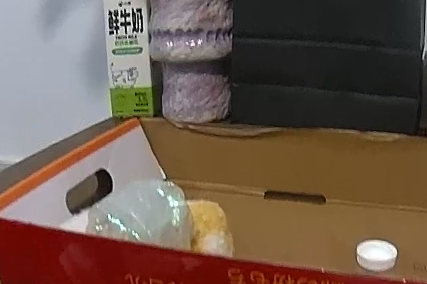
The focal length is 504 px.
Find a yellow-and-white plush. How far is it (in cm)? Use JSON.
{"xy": [209, 225], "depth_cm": 32.6}
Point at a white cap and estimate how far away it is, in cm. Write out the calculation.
Position in the image: (376, 253)
Endpoints: (355, 256), (398, 256)
Apparent size = 398 - 355 = 43 px
Physical size ≈ 3.2 cm
Distance from the camera = focal length · physical size / apparent size = 504 · 3.2 / 43 = 37.5 cm
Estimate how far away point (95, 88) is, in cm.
89.1
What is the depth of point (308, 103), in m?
0.652
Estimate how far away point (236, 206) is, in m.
0.462
